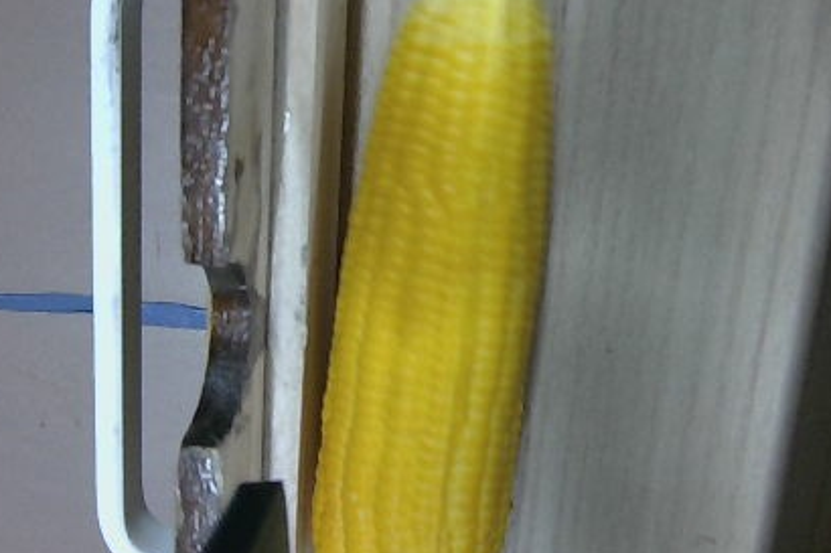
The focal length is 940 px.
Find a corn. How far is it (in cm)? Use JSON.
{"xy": [440, 276], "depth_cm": 18.3}
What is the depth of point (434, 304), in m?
0.184
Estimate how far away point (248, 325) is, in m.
0.175
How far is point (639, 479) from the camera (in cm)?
22.2
